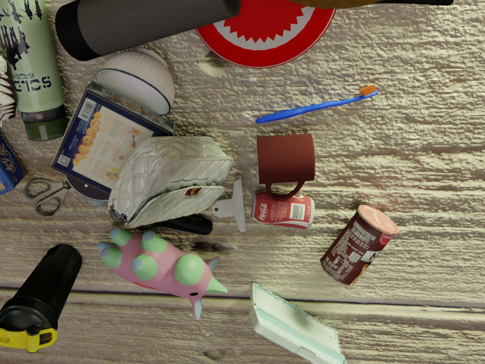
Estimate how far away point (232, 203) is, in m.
0.763
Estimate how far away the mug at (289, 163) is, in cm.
72.3
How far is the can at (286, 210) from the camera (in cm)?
76.9
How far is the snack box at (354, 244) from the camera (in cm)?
77.1
